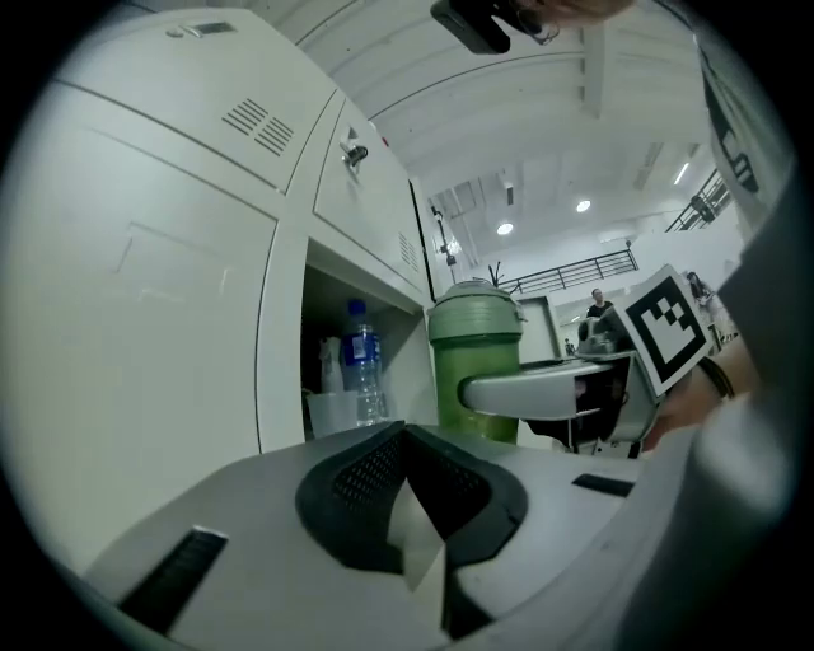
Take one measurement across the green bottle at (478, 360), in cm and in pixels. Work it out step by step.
True span ≈ 7.0 cm
Endpoints: (434, 358), (519, 362)
Apparent span = √((519 - 434)² + (362 - 358)²) = 85 px
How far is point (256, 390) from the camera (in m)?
0.09
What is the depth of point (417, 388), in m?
0.36
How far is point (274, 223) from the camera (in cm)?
11.7
